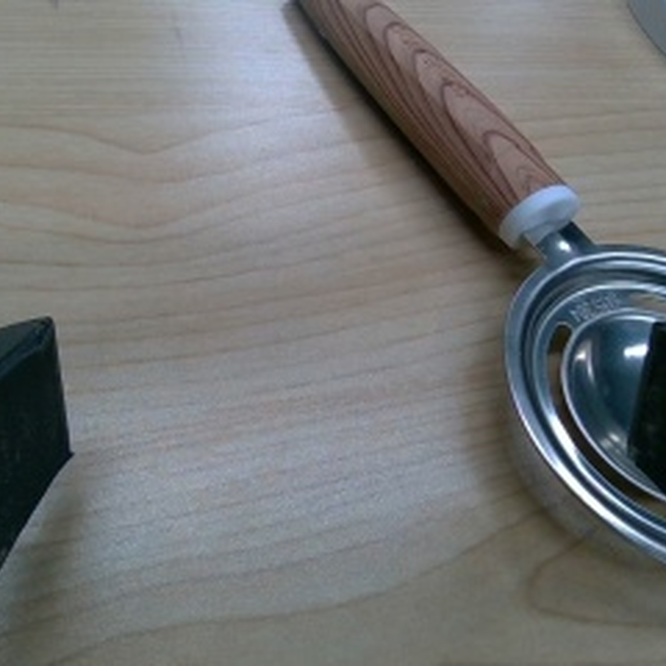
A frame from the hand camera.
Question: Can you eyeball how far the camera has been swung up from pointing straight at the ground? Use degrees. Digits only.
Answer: 35

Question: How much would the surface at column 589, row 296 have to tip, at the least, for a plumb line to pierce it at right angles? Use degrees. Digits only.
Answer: 8

